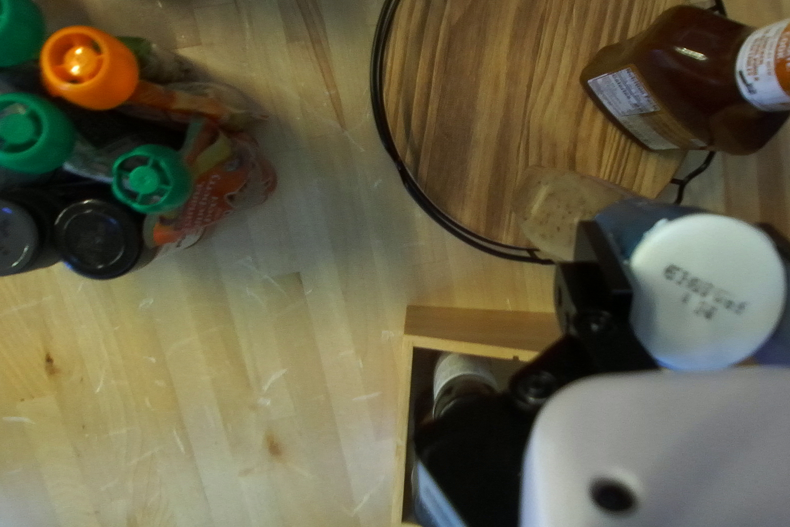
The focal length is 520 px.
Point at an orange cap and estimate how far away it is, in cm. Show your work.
Location: (87, 63)
Opposite edges: (74, 103), (103, 32)
Size in the image = √((103 - 74)² + (103 - 32)²) = 77 px
Physical size ≈ 3.2 cm
Distance = focal length · physical size / size in the image = 520 · 3.2 / 77 = 21.6 cm
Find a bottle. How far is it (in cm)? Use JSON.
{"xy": [698, 85], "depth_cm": 24.4}
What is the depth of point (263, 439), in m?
0.416
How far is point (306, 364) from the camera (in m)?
0.408
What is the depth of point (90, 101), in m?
0.217
